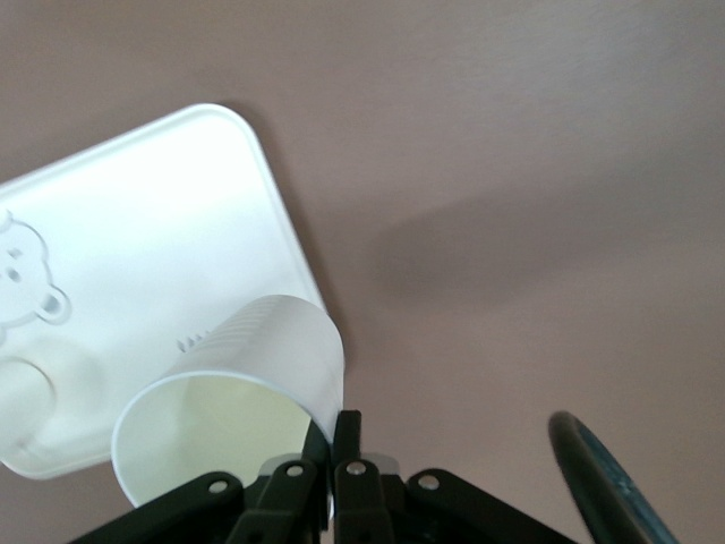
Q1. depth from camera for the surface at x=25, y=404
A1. approximately 33.6 centimetres

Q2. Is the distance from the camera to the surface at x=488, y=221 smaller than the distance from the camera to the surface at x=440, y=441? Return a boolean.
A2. true

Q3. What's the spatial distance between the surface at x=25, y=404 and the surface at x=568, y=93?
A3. approximately 45.1 centimetres

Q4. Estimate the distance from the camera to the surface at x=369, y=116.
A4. approximately 28.9 centimetres

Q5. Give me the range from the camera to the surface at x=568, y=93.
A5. approximately 27.7 centimetres

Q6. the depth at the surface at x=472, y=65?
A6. approximately 27.7 centimetres

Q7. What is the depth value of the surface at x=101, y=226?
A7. approximately 31.7 centimetres

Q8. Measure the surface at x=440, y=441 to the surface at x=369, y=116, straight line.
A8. approximately 25.1 centimetres

